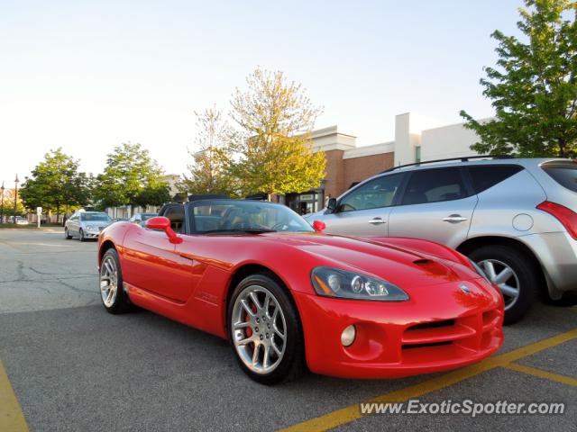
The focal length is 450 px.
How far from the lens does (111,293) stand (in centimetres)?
493

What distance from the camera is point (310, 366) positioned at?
259 cm

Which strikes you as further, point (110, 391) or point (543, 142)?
point (543, 142)

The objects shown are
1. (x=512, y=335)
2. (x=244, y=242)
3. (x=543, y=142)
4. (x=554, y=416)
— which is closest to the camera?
(x=554, y=416)

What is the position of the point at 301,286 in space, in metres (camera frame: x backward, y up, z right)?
(-2.65, -0.42, 0.08)

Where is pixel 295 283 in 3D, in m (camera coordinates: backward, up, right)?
(-2.69, -0.40, 0.04)

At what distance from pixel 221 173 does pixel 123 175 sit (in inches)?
745

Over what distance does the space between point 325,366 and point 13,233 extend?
3086 centimetres

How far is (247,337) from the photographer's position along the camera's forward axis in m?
3.07

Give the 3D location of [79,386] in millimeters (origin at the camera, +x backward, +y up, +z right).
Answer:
(-2820, -1070, -1308)

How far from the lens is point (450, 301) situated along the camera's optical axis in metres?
2.68

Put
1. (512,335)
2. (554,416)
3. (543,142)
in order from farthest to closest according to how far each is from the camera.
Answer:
(543,142)
(512,335)
(554,416)

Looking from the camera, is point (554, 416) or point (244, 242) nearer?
point (554, 416)

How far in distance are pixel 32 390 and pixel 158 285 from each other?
1.38 metres

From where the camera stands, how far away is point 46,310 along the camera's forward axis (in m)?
5.00

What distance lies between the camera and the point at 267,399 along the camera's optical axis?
2631 mm

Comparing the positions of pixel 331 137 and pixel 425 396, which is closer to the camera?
pixel 425 396

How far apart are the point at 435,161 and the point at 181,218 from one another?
321 cm

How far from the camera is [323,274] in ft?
8.69

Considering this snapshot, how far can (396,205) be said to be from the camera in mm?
5629

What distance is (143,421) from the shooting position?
235 centimetres

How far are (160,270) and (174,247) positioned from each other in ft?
0.97

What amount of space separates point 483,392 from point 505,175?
8.98 ft
